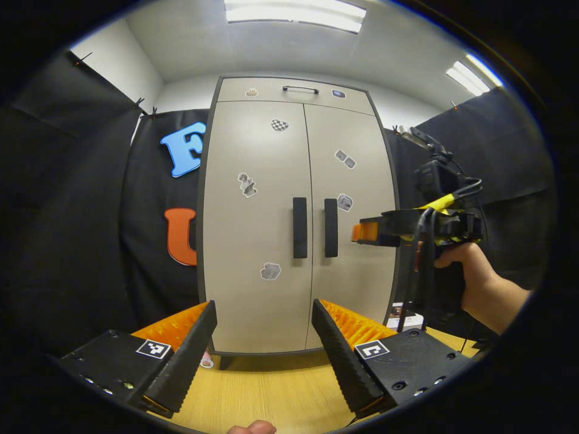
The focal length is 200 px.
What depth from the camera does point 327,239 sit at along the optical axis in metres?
0.41

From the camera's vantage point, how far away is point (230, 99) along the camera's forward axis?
41.9 centimetres

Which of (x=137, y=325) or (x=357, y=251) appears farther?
(x=137, y=325)

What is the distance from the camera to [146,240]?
0.70 metres

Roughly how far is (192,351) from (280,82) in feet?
2.22

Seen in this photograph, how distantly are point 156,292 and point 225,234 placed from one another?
69.0 cm

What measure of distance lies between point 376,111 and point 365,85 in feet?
4.65

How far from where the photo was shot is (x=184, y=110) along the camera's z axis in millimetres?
797

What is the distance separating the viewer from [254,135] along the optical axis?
1.376ft

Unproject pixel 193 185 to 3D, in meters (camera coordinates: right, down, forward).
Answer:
(-0.432, -0.167, 0.791)

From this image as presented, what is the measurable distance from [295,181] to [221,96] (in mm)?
354

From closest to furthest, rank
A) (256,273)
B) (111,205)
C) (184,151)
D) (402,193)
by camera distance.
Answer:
1. (256,273)
2. (111,205)
3. (184,151)
4. (402,193)

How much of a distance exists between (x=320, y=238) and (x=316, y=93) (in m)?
0.48

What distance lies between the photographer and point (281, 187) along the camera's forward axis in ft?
1.38

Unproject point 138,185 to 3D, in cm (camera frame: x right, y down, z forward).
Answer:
(-70.0, -17.5, 68.9)

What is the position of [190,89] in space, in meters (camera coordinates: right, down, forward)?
(-0.613, -0.955, 0.866)

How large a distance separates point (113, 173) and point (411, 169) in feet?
5.36

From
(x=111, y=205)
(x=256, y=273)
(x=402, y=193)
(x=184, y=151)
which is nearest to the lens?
(x=256, y=273)

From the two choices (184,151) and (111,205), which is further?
(184,151)

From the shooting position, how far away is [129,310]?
57.1 centimetres

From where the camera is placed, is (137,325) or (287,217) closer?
(287,217)

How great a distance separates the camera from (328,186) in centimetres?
44.0

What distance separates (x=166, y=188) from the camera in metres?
0.76
